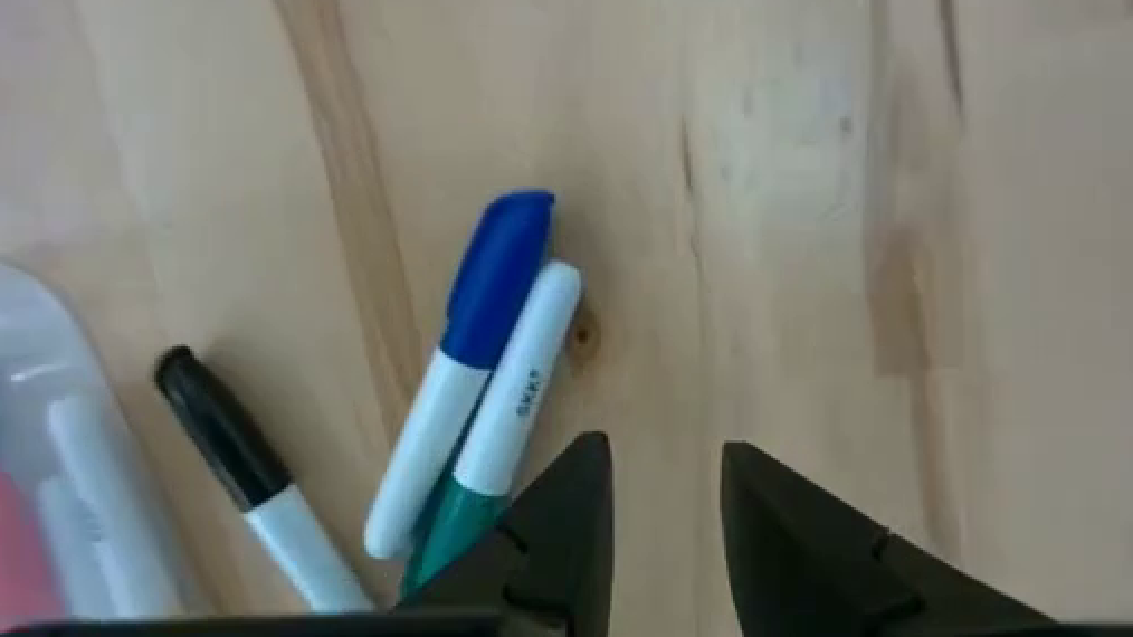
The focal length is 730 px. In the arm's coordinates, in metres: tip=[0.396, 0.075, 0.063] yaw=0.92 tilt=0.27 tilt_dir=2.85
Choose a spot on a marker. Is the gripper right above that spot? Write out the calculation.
Marker: at (490, 289)
Going straight down, the gripper lands at: (676, 419)
Gap right in the picture: about -0.036 m
Gap up in the picture: about 0.026 m
Picture right, in the arm's axes = (cos(yaw), sin(yaw)) = (cos(0.92), sin(0.92)) = (0.606, 0.796)
Picture up, in the arm's axes = (-sin(yaw), cos(yaw)) = (-0.796, 0.606)
Move = gap right * picture right + gap up * picture up = -0.036 * (0.606, 0.796) + 0.026 * (-0.796, 0.606) = (-0.043, -0.013) m
Target = tip + move = (0.396, 0.075) + (-0.043, -0.013) = (0.353, 0.062) m
Distance to move = sqrt((-0.043)^2 + (-0.013)^2) = 0.045 m
Lined up (within 0.02 m)? 0.045 >= 0.02, so no
